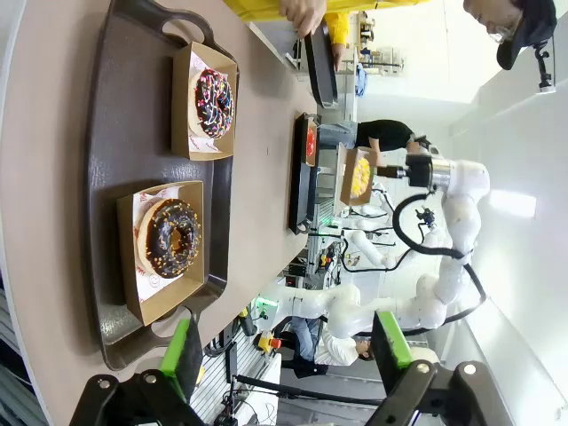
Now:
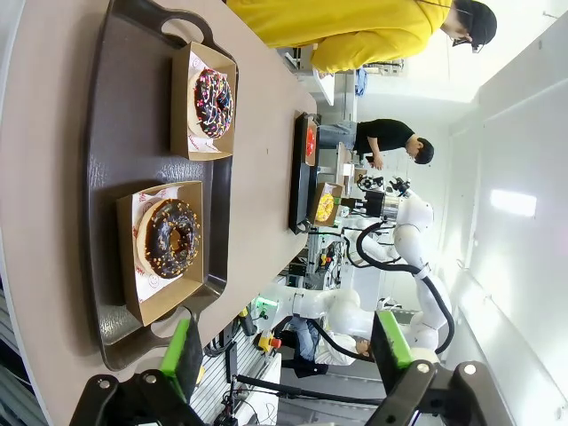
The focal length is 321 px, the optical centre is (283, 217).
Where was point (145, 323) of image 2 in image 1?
[145, 323]
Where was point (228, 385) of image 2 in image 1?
[228, 385]
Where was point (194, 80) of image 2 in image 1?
[195, 80]
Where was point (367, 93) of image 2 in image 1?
[367, 94]
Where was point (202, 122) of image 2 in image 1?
[203, 122]
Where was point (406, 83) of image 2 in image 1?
[406, 84]
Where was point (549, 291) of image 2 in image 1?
[549, 292]
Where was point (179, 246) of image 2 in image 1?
[180, 246]
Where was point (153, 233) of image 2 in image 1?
[153, 233]
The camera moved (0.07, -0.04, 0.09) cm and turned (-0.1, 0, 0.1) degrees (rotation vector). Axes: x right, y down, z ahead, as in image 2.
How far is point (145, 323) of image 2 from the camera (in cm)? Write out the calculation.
In image 1: (145, 323)
Lens distortion: too large to triangulate
Depth ≈ 31.0 cm
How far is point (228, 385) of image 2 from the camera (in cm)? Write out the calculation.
In image 1: (228, 385)
Lens distortion: too large to triangulate
Depth ≈ 99.9 cm
